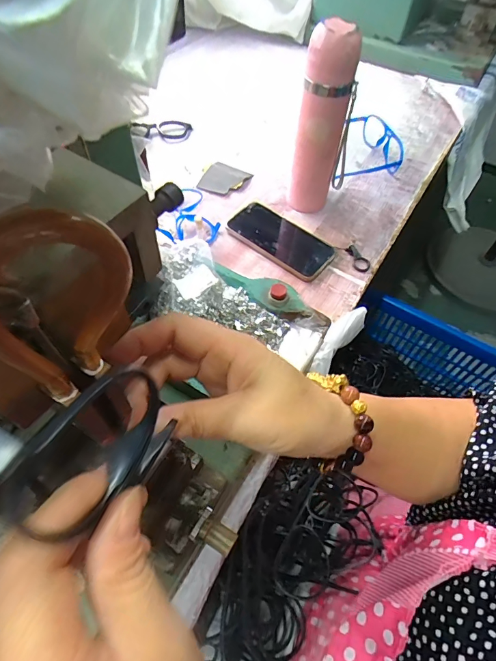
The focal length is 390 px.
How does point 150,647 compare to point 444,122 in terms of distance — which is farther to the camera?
point 444,122

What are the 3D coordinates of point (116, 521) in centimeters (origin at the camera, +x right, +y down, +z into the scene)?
(-4.5, 6.5, 13.1)

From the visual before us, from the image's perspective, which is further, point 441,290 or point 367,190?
point 441,290

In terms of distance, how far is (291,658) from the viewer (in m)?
0.367

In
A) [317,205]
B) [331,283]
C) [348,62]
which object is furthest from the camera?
[317,205]

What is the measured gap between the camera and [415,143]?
75.4 centimetres

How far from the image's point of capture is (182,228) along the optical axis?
1.897ft

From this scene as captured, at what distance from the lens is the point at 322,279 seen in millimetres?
551

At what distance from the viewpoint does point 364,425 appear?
23.6 cm

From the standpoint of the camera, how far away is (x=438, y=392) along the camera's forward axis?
3.520ft

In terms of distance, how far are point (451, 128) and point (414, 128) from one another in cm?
7.1

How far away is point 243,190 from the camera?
0.667m

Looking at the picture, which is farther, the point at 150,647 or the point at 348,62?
the point at 348,62

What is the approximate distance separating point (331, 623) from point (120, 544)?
0.327m

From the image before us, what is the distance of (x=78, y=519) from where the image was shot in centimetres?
12.4

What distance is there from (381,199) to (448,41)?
56.4 cm

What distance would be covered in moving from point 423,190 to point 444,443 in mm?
534

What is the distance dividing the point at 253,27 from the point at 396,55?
370mm

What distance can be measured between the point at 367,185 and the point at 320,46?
0.279 metres

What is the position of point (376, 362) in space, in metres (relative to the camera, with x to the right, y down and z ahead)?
(0.300, 0.076, 0.901)

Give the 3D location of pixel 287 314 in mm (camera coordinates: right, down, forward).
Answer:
(44, -18, 429)

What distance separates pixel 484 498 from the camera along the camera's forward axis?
10.40 inches

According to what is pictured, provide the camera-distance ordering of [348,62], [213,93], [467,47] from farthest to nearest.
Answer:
1. [213,93]
2. [467,47]
3. [348,62]
